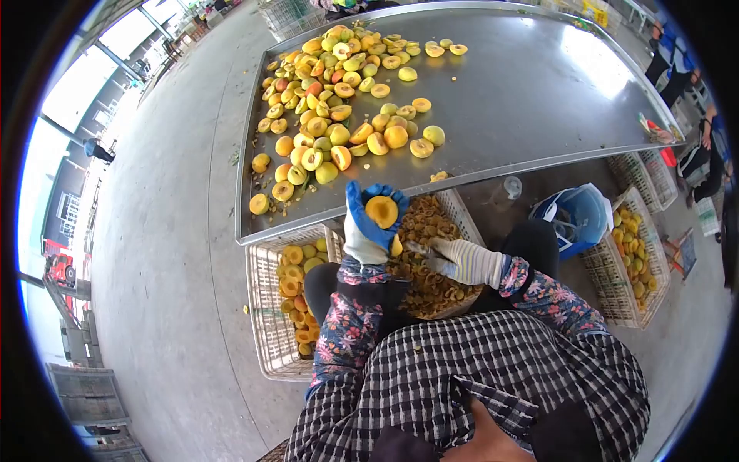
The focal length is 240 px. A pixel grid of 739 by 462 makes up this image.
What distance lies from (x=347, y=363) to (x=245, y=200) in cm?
59.0

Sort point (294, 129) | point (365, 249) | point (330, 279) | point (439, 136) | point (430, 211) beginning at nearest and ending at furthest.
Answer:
1. point (365, 249)
2. point (330, 279)
3. point (439, 136)
4. point (294, 129)
5. point (430, 211)

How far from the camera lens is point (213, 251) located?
4.147 ft

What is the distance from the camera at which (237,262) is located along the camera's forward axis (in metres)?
1.195

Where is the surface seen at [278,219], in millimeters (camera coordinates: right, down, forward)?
(-297, -47, 650)

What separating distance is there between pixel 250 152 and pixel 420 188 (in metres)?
0.629

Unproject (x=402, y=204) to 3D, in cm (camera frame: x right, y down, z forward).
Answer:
(4.1, -5.5, 41.5)

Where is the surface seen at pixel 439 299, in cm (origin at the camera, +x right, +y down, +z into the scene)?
(19.3, 20.7, 73.4)

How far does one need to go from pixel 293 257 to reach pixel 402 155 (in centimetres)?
58.4

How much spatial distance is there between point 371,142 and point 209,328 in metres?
1.417

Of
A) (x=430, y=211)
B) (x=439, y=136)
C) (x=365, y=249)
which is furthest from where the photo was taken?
(x=430, y=211)

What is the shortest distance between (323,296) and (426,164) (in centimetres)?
42.1

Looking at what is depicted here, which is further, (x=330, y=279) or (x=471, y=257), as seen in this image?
(x=330, y=279)

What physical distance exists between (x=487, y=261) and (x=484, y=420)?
0.864 feet

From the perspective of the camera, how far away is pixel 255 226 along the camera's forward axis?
2.199 feet

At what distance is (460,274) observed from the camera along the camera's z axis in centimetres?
38.0

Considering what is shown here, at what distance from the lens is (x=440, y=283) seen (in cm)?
73.4

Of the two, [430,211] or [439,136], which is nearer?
[439,136]

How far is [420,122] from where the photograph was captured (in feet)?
2.145

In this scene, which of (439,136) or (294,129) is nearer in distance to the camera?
(439,136)

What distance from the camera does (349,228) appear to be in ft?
1.266

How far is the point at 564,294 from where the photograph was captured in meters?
0.305

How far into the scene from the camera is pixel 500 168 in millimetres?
500
